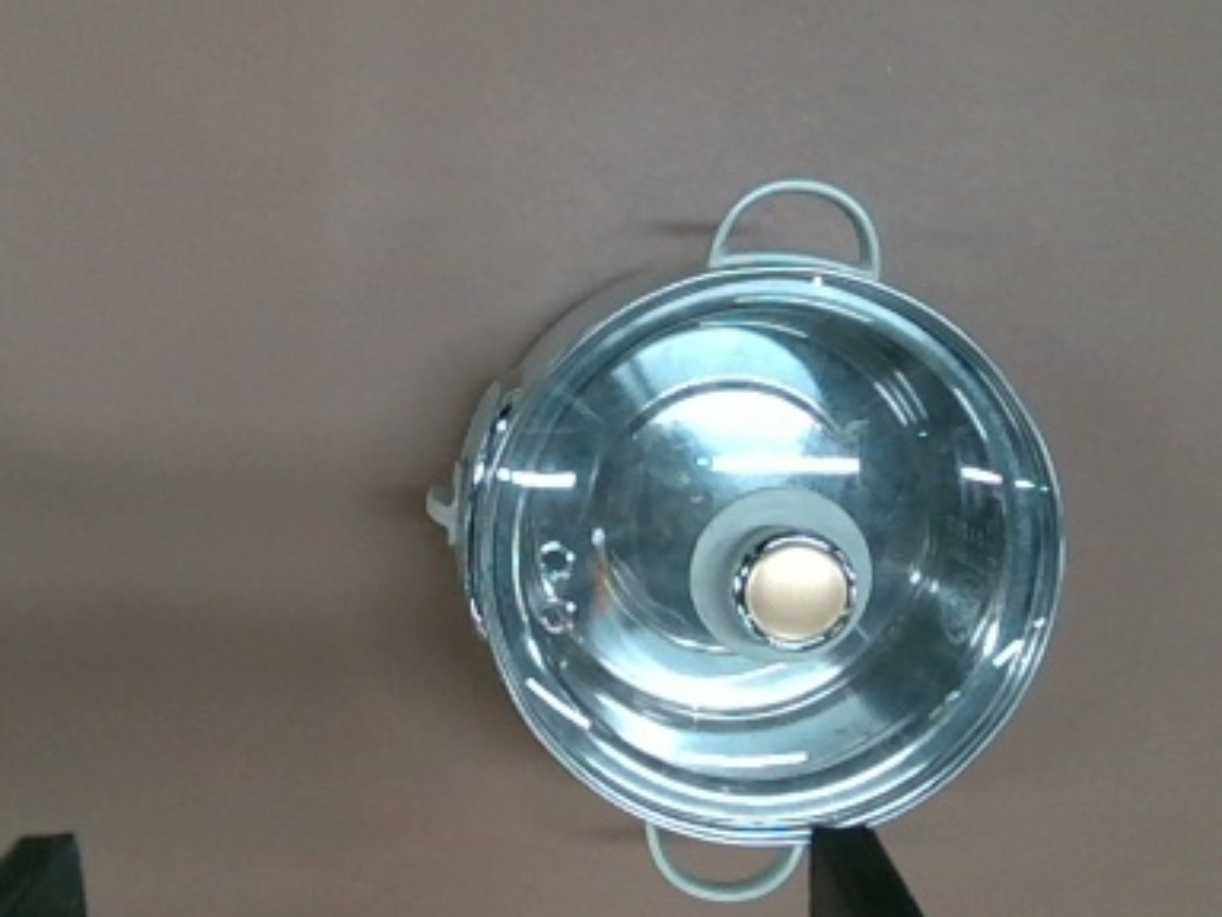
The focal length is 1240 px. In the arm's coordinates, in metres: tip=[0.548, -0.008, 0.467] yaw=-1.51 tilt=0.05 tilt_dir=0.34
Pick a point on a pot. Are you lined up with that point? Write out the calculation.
Pot: pixel (771, 587)
Where the gripper would land: (509, 492)
Error right in the picture ≈ 0.097 m
Error up in the picture ≈ -0.028 m
Picture right, in the arm's axes = (cos(yaw), sin(yaw)) = (cos(-1.51), sin(-1.51)) = (0.061, -0.998)
Picture up, in the arm's axes = (-sin(yaw), cos(yaw)) = (0.998, 0.061)
Move = error right · picture right + error up · picture up = 0.097 · (0.061, -0.998) + (-0.028) · (0.998, 0.061) = (-0.022, -0.099) m
Target = tip + move = (0.548, -0.008) + (-0.022, -0.099) = (0.526, -0.107) m
Length of the move = √((-0.022)² + (-0.099)²) = 0.101 m
Lined up (within 0.02 m)? 0.101 ≥ 0.02, so no
